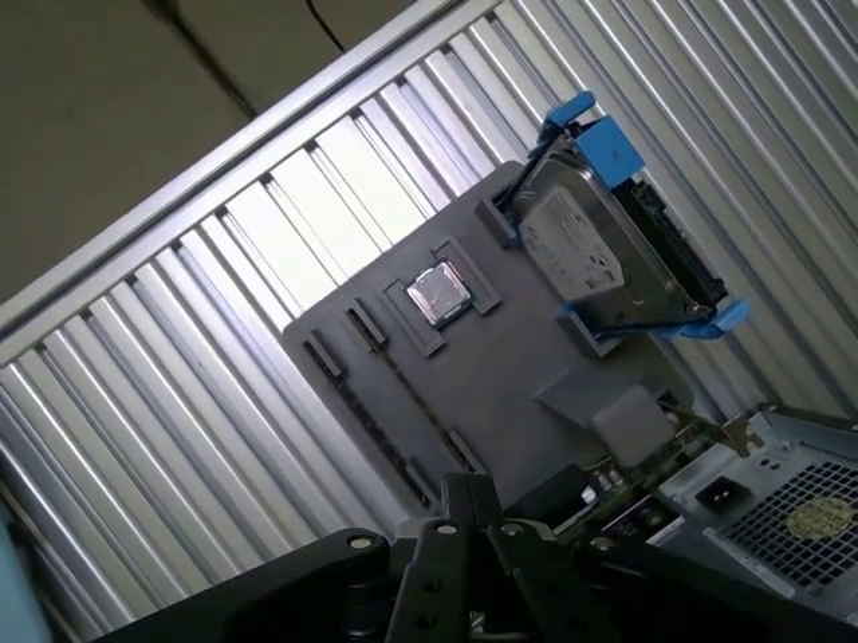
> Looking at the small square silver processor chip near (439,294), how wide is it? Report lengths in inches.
1.3 in
